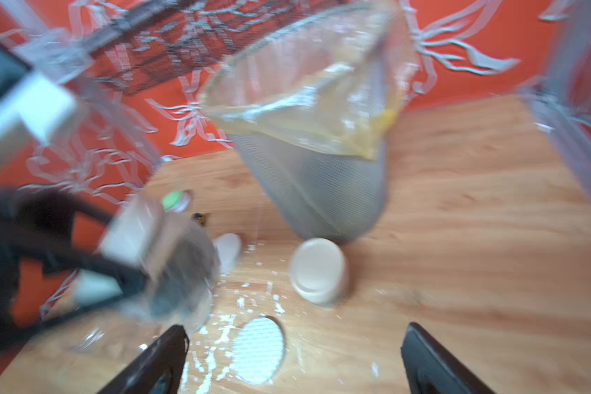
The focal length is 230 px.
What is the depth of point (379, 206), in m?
0.41
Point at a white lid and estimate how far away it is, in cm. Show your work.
Location: (317, 270)
Endpoints: (289, 273), (346, 268)
Size in the image = sqrt((346 - 289)^2 + (273 - 268)^2) = 57 px
Actual size: about 8.1 cm
Distance from the camera = focal length * actual size / size in the image = 230 * 8.1 / 57 = 32.7 cm
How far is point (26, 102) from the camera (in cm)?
15.6
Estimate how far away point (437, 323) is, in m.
0.31
